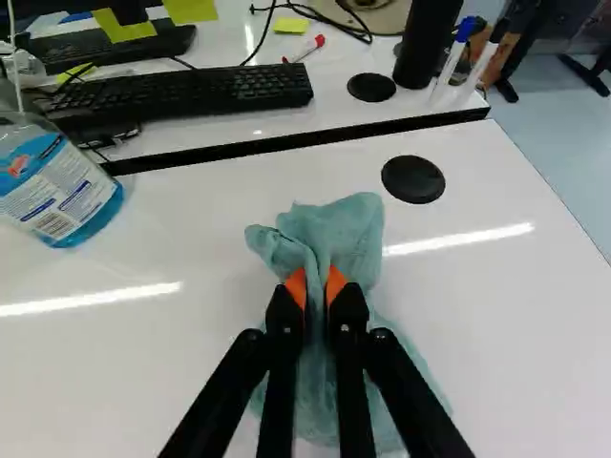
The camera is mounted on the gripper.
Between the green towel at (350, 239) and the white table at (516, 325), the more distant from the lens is the white table.
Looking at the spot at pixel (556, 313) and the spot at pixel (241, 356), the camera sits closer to the spot at pixel (241, 356).
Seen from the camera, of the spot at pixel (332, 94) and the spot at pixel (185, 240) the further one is the spot at pixel (332, 94).
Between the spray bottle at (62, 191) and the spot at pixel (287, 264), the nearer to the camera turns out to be the spot at pixel (287, 264).
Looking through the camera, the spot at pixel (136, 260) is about 27.2 cm away.
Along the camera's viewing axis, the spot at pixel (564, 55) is 197.3 cm out.
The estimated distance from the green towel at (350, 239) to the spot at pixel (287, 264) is 4.8 cm.
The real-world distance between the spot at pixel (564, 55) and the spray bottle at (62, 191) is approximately 351.3 cm.
